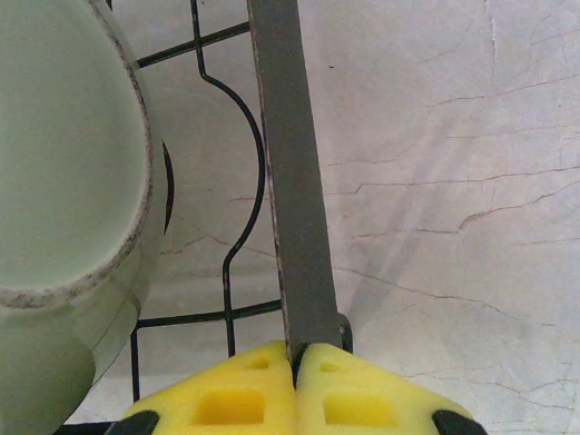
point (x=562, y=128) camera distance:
13.1cm
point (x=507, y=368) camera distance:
13.2cm
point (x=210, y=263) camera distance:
16.6cm
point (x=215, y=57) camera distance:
17.0cm
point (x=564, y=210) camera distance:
12.9cm
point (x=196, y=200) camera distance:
17.0cm
